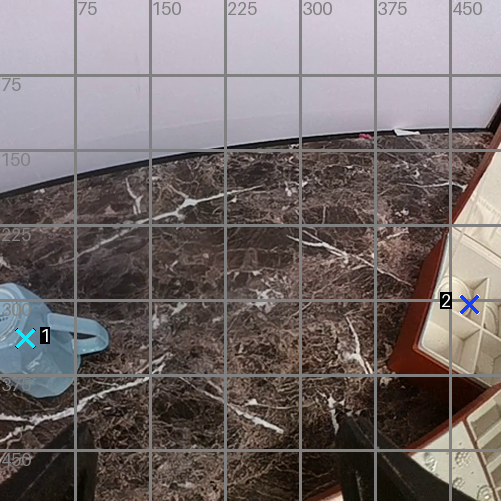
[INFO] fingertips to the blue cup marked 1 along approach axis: 132 millimeters.
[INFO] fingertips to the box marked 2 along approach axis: 255 millimeters.
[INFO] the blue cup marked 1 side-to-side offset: Left 143 millimeters.
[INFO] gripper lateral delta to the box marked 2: Right 331 millimeters.
